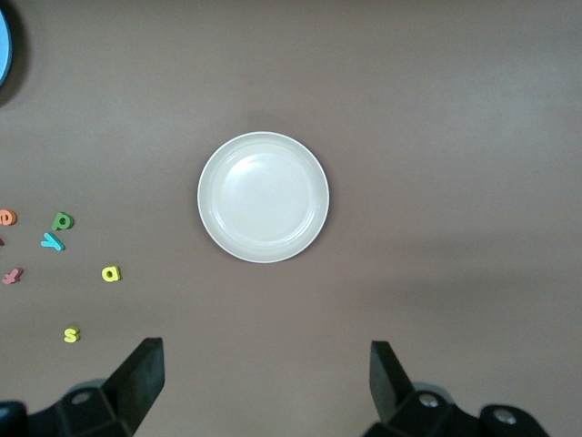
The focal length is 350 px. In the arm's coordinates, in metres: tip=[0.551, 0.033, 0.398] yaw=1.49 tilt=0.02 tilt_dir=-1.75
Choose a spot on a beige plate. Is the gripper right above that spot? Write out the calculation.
Beige plate: at (263, 197)
Where the gripper would land: (290, 229)
Gap right in the picture ≈ -0.041 m
Gap up in the picture ≈ 0.052 m
Picture right, in the arm's axes = (cos(yaw), sin(yaw)) = (cos(1.49), sin(1.49)) = (0.081, 0.997)
Picture up, in the arm's axes = (-sin(yaw), cos(yaw)) = (-0.997, 0.081)
Move = gap right * picture right + gap up * picture up = -0.041 * (0.081, 0.997) + 0.052 * (-0.997, 0.081) = (-0.055, -0.037) m
Goal = tip + move = (0.551, 0.033) + (-0.055, -0.037) = (0.496, -0.004) m
Length of the move = sqrt((-0.055)^2 + (-0.037)^2) = 0.066 m
Lined up (within 0.02 m)? 0.066 >= 0.02, so no
